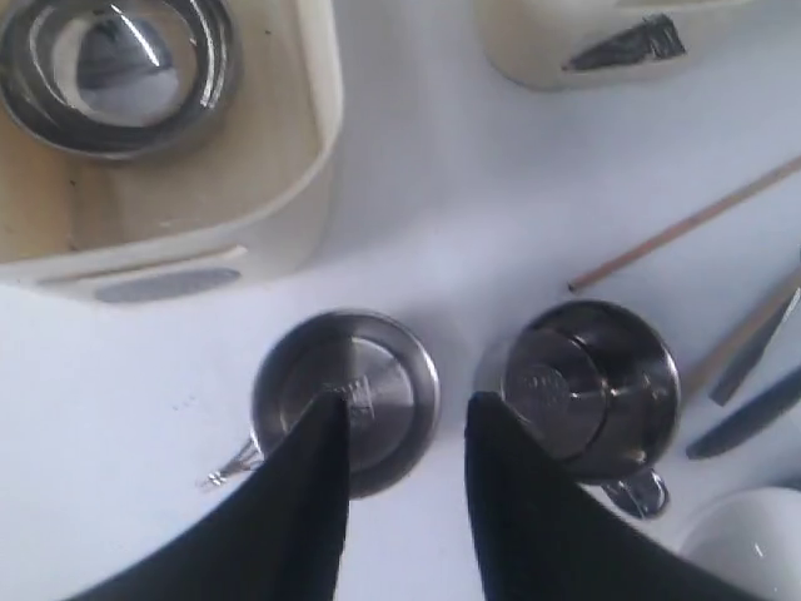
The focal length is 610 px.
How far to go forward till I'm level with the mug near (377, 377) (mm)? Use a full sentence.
In the gripper's forward direction, the gap from the tips to the mug near (377, 377) measures 206 mm.
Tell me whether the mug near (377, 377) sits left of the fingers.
Yes.
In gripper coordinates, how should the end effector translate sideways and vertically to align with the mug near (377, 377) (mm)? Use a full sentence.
The in-plane displacement from the gripper axis to the mug near (377, 377) amounts to 14 mm left and 107 mm down.
